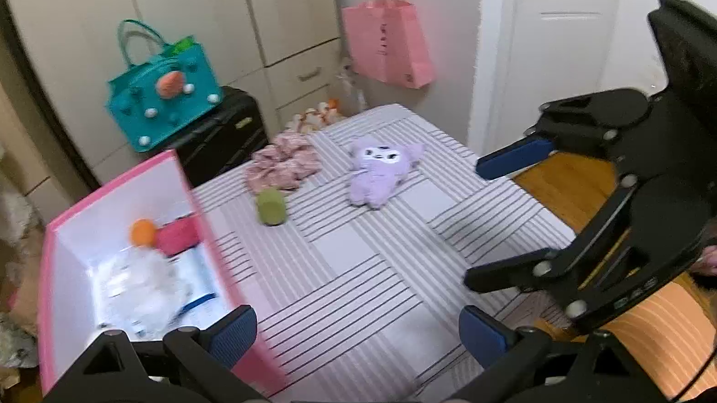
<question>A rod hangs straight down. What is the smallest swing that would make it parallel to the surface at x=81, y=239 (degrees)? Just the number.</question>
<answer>0</answer>
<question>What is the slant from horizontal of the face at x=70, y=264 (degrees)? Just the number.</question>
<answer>89</answer>
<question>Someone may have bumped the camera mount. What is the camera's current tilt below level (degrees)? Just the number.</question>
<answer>45</answer>
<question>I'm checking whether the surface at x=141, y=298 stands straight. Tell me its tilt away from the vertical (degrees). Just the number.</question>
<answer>56</answer>
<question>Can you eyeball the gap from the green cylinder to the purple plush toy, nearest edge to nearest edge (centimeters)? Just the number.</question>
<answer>7.8</answer>
